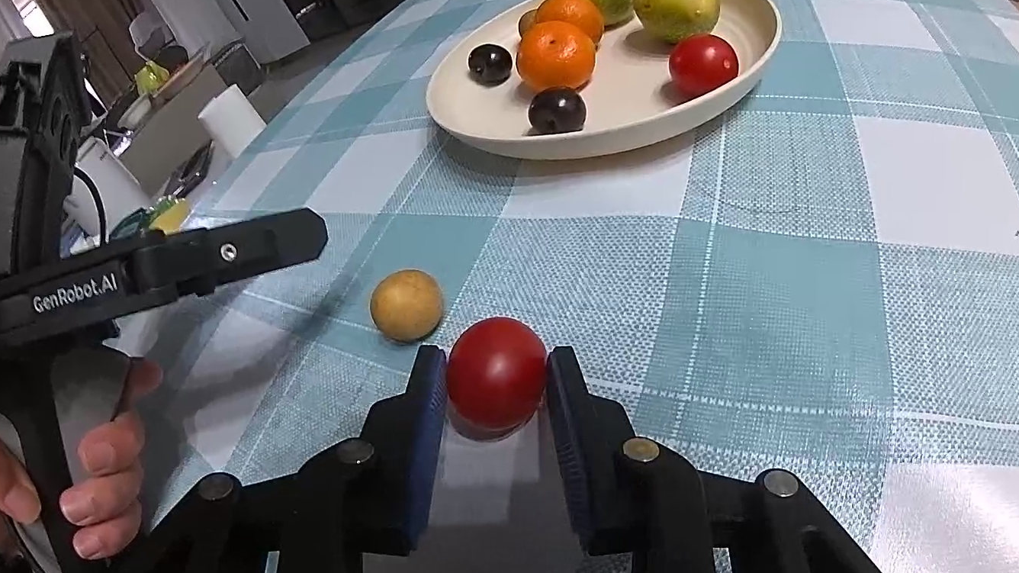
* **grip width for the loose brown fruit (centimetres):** 3
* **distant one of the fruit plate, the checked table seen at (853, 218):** fruit plate
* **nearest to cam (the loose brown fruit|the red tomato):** red tomato
